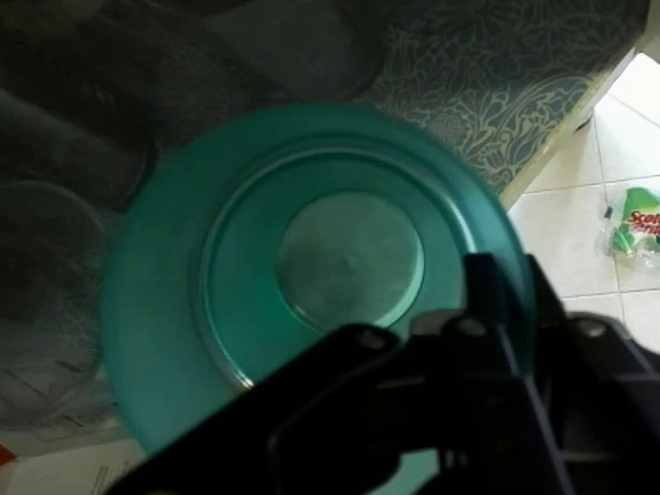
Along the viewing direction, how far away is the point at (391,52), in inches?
Estimated at 14.4 in.
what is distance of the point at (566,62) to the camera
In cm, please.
I'd estimate 33.3 cm.
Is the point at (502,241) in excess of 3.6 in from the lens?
Yes
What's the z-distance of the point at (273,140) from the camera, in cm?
Roughly 17.7 cm.
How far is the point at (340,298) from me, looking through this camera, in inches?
Close to 7.3 in.
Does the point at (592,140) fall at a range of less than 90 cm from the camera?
Yes
